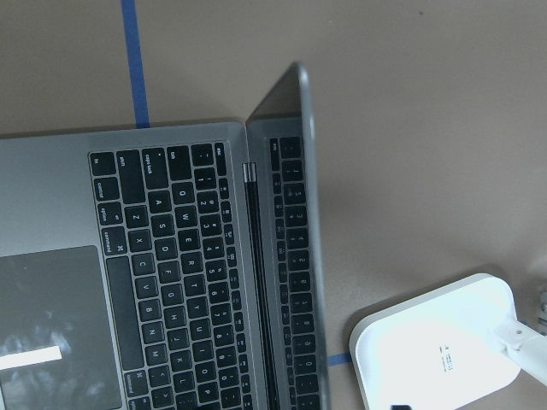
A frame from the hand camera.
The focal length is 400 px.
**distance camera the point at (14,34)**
Estimated at 11.3 inches.

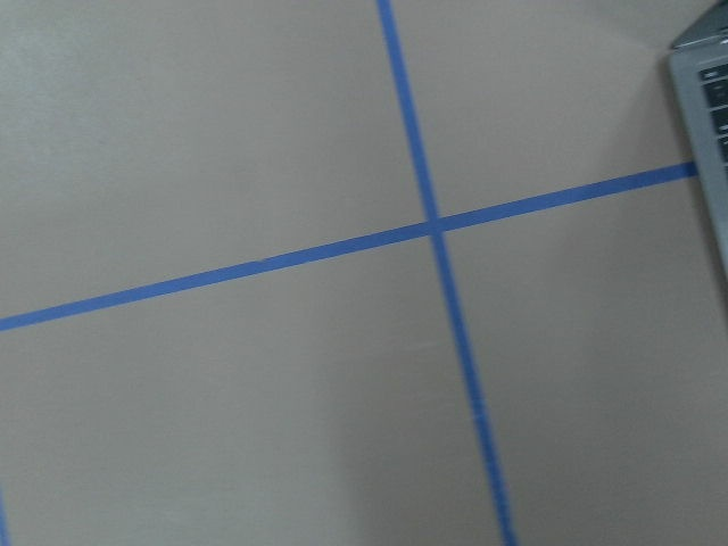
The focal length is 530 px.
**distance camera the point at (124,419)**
Estimated at 16.4 inches.

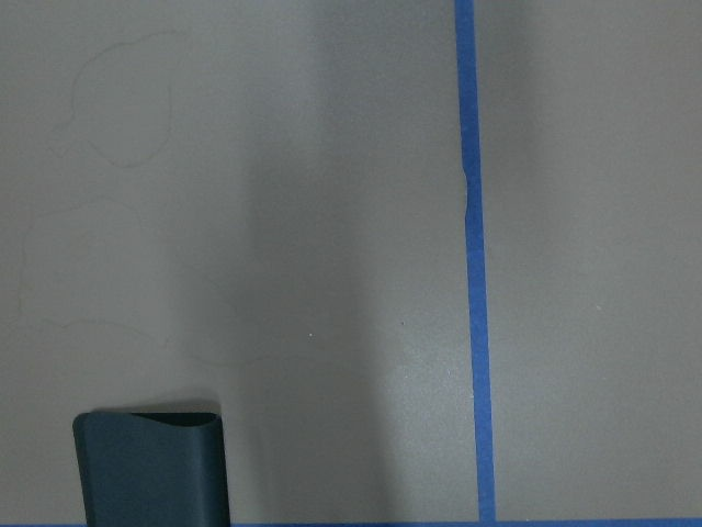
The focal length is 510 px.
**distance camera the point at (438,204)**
Estimated at 11.1 inches.

